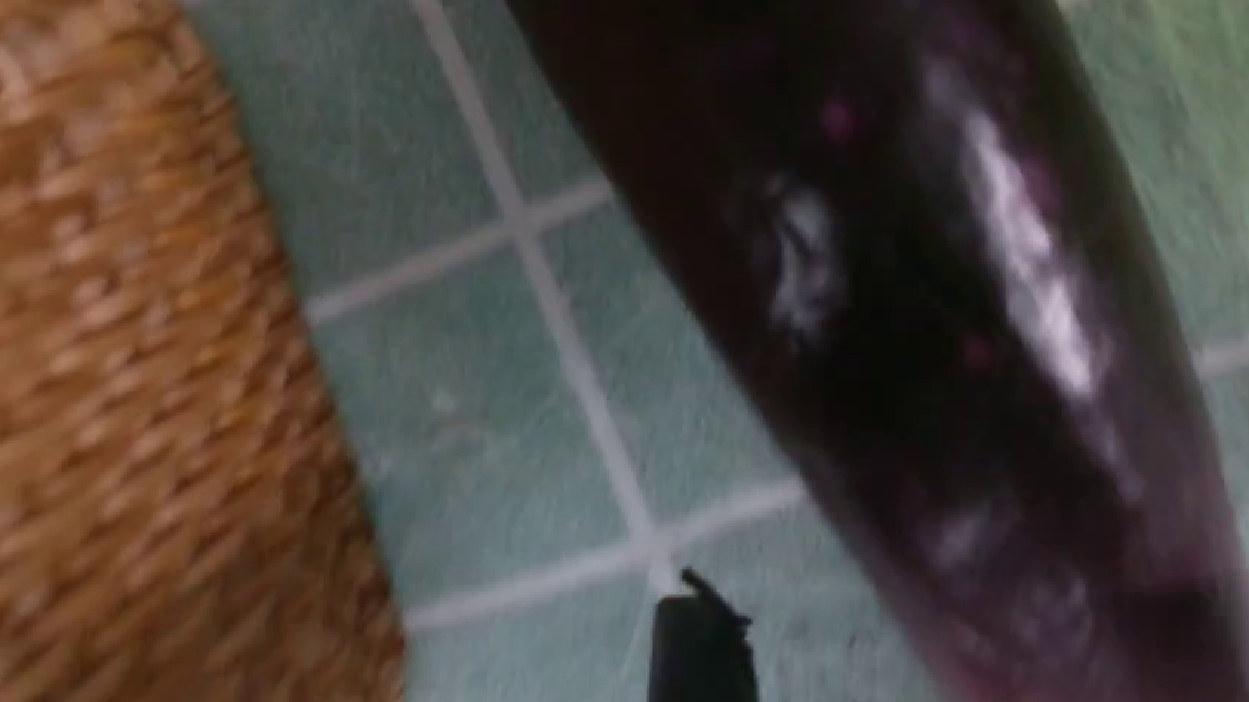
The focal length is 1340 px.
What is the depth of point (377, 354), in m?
0.159
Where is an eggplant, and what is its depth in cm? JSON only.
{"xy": [879, 256], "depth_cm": 10.8}
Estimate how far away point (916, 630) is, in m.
0.125
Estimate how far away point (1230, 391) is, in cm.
13.8
